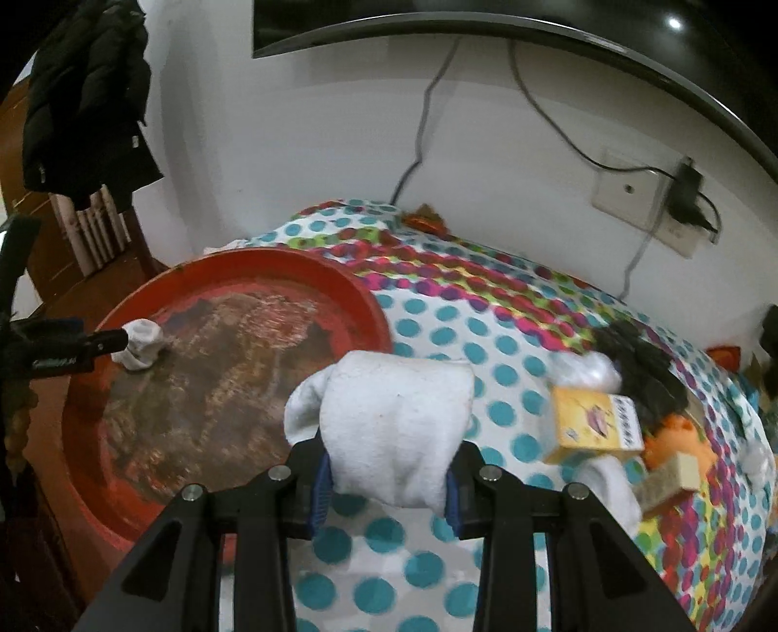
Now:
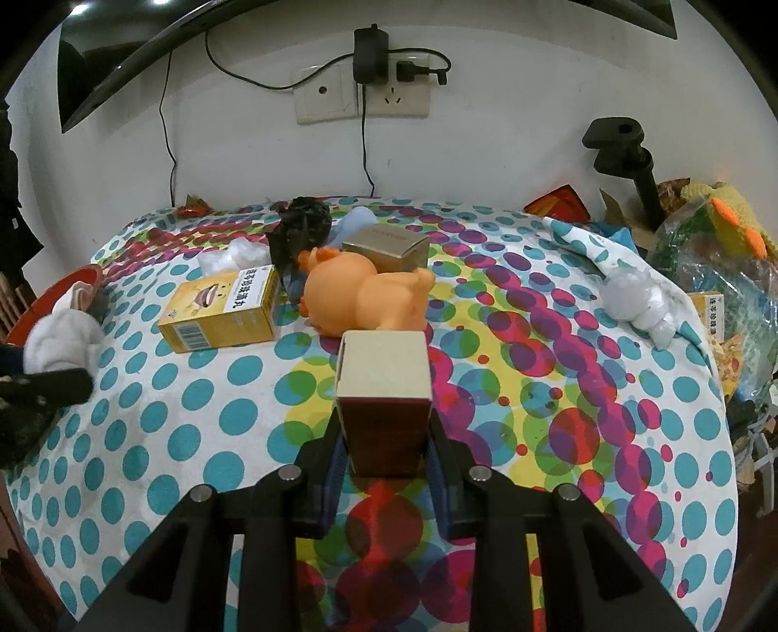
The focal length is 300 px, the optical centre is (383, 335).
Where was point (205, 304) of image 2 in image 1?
[602, 433]
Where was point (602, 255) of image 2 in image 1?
[748, 422]
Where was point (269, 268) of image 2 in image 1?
[630, 402]
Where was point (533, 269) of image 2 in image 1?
[716, 422]
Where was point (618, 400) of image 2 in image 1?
[733, 523]
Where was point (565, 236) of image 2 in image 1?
[734, 399]
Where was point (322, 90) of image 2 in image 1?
[628, 189]
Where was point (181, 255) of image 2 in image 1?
[466, 302]
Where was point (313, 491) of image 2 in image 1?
on the gripper
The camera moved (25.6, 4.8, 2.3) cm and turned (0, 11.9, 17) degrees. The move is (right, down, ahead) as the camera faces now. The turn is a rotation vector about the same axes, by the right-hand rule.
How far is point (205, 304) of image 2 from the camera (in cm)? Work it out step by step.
Same point in image 1: (602, 433)
Lens distortion: too large to triangulate
Depth ≈ 17.6 cm
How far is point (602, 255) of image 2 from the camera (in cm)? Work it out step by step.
Same point in image 1: (748, 422)
Lens distortion: too large to triangulate
Depth ≈ 21.3 cm
